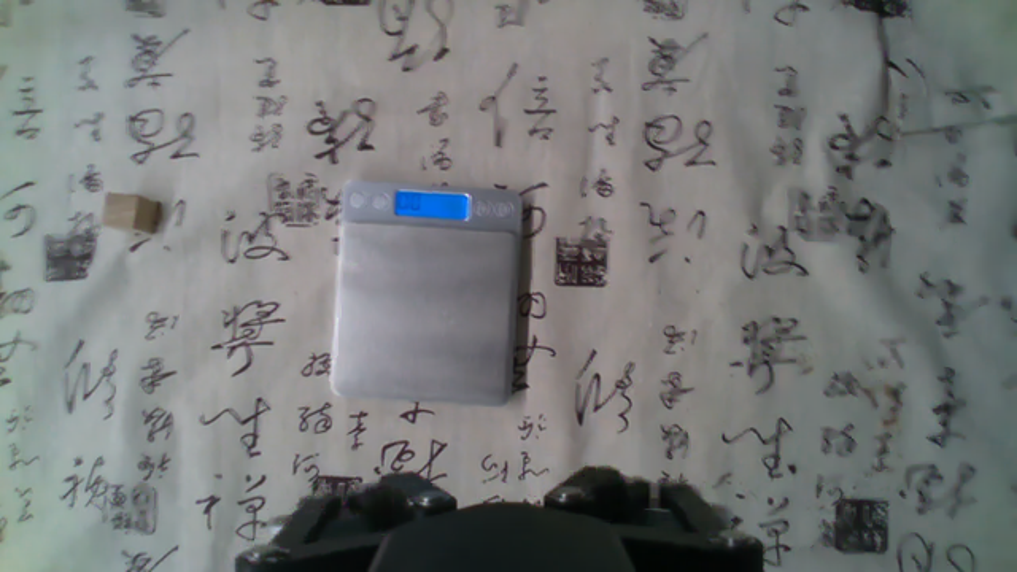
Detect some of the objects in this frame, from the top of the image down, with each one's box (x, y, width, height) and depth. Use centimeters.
- silver digital scale: [331, 181, 190, 224], 40.9 cm
- small wooden block: [103, 192, 57, 42], 40.5 cm

